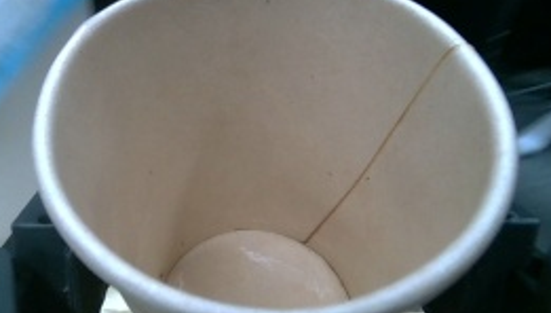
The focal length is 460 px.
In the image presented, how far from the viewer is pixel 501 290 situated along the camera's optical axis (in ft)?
0.257

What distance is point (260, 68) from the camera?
0.113 m

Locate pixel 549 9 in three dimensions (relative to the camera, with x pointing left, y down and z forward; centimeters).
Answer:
(-95.3, -51.8, 173.4)

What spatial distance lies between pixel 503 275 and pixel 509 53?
2039 millimetres

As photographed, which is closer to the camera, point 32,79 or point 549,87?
point 32,79

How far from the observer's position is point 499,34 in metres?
1.593

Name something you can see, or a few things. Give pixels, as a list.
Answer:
- cup (271, 146)

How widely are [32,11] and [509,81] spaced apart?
1.965m

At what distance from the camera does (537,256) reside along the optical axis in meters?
0.076

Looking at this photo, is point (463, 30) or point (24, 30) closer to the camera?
point (24, 30)

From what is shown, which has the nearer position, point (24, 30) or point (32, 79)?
point (24, 30)

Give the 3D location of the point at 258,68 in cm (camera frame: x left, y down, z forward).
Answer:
(0.4, -2.2, 11.3)

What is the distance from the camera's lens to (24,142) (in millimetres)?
304

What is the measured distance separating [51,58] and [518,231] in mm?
287

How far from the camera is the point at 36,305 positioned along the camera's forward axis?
6.9 cm

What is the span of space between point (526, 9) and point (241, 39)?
74.02 inches

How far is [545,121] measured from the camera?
171.9cm

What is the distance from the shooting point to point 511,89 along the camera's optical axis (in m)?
1.884
